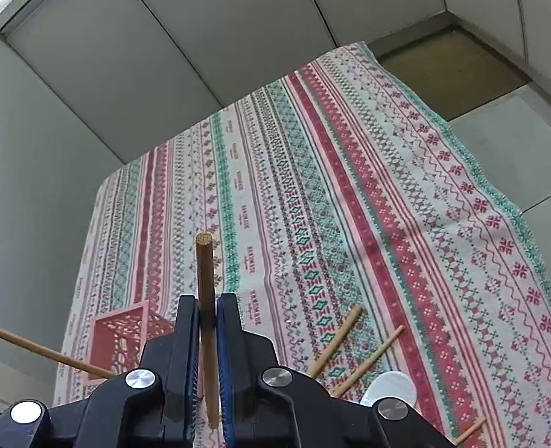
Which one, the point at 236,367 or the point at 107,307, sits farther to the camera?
the point at 107,307

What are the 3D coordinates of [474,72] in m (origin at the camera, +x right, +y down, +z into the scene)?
(0.587, -0.415, 0.892)

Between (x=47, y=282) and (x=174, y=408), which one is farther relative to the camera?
(x=47, y=282)

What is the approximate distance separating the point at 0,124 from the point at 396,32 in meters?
1.164

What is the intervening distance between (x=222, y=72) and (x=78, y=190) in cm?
54.8

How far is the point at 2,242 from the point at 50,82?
579mm

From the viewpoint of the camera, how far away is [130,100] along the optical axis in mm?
1042

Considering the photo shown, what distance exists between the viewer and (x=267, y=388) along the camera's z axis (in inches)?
3.07

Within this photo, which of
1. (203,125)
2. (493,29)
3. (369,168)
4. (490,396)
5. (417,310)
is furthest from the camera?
(493,29)

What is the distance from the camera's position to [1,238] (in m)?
0.629

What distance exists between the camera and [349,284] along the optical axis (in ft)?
1.202

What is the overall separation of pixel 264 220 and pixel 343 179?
11.4cm

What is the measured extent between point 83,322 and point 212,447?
0.304 meters

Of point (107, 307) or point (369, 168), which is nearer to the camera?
point (369, 168)

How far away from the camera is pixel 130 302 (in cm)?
48.8

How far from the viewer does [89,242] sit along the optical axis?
62.2 cm

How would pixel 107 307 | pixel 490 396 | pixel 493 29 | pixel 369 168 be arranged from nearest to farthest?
pixel 490 396 → pixel 369 168 → pixel 107 307 → pixel 493 29

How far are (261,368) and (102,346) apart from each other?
0.309 m

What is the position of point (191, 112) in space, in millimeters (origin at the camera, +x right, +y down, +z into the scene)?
(-260, -354, 1115)

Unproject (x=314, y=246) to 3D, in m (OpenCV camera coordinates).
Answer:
(0.044, 0.025, 0.418)

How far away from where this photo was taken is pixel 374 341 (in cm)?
32.2

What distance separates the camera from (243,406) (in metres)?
0.075

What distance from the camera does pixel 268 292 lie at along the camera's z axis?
39.9 centimetres
